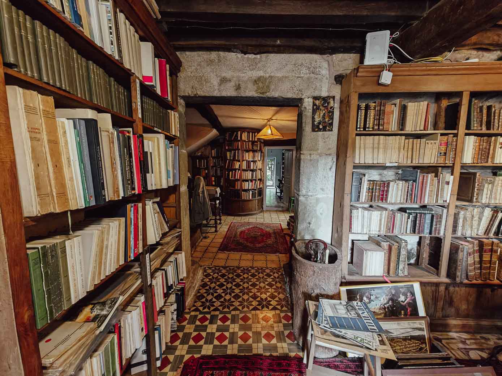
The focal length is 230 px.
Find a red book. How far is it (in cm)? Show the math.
Position in the image: (136, 164)
Edges: (134, 134), (138, 192)
Apparent size = sqrt((138 - 134)**2 + (192 - 134)**2) = 58 px
Physical size ~ 25.5 cm
Distance from the camera = focal length * physical size / apparent size = 230 * 25.5 / 58 = 101.1 cm
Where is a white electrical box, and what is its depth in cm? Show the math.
Position in the image: (377, 47)
Edges: (372, 64), (381, 31)
Apparent size = sqrt((381 - 372)**2 + (64 - 31)**2) = 34 px
Physical size ~ 19.3 cm
Distance from the camera = focal length * physical size / apparent size = 230 * 19.3 / 34 = 130.6 cm
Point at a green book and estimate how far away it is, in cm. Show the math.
Position in the image: (37, 288)
Edges: (32, 248), (41, 327)
Apparent size = sqrt((41 - 32)**2 + (327 - 248)**2) = 80 px
Physical size ~ 22.5 cm
Distance from the camera = focal length * physical size / apparent size = 230 * 22.5 / 80 = 64.7 cm
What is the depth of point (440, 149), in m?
1.371
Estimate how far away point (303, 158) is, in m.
1.580
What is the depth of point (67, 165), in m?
0.724
